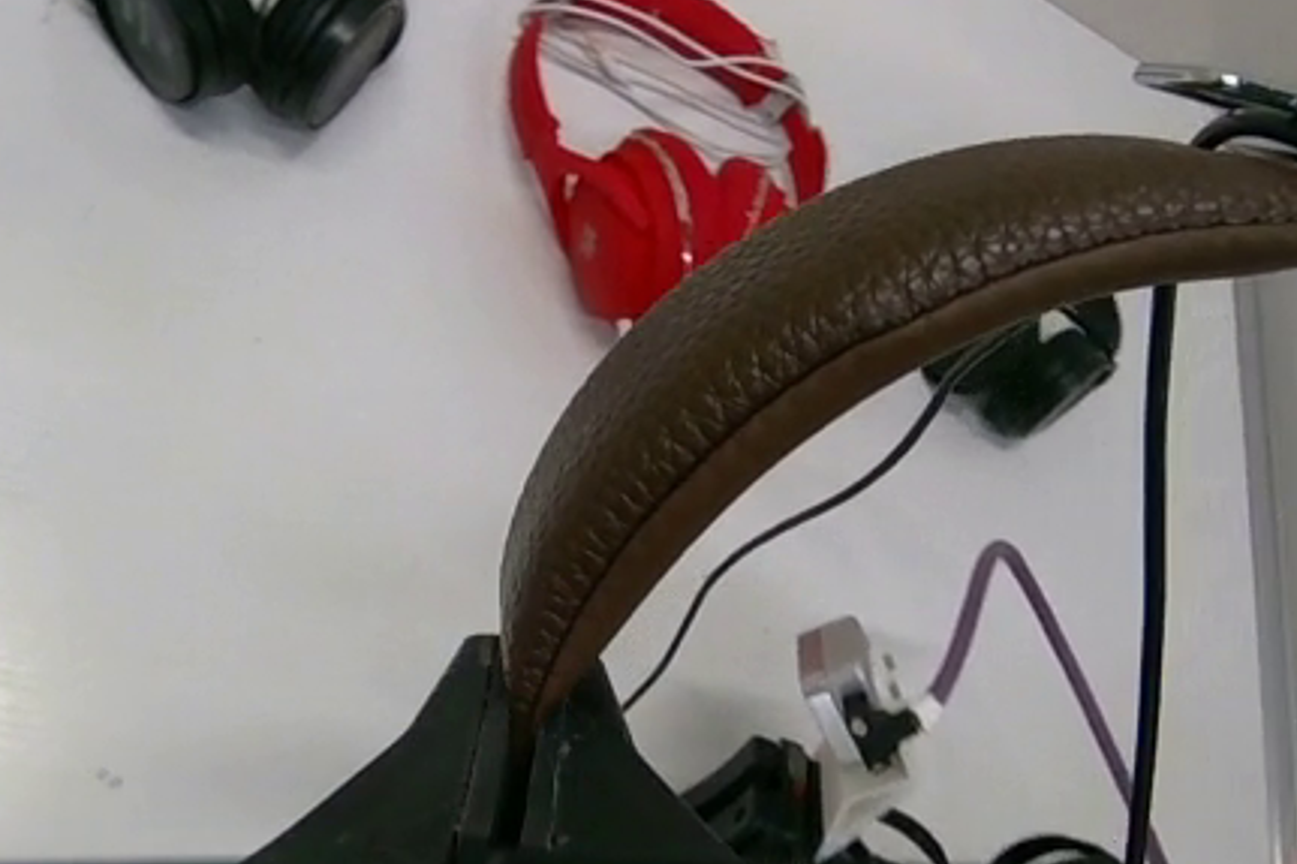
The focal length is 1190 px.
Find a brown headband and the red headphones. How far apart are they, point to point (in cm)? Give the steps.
Brown headband: pixel (928, 257), depth ≈ 10.1 cm
Red headphones: pixel (648, 212), depth ≈ 50.4 cm
Gap in the image plane ≈ 11.6 cm
Depth gap = 50.4 - 10.1 = 40.3 cm
Straight-line distance = √(gap in the image plane² + depth gap²) = √(11.6² + 40.3²) = 41.9 cm
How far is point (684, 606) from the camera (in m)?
0.56
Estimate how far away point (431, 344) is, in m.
0.52
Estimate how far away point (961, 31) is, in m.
0.77
